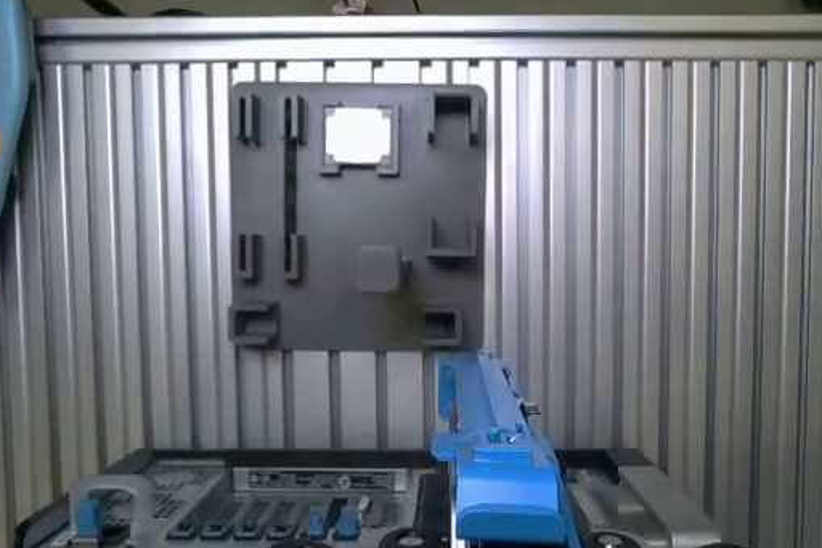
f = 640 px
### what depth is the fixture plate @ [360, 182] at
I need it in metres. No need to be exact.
0.52 metres

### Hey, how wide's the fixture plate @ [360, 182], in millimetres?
205 millimetres

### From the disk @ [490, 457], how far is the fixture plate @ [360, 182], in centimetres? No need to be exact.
41 centimetres

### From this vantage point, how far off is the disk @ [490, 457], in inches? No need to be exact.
5 inches

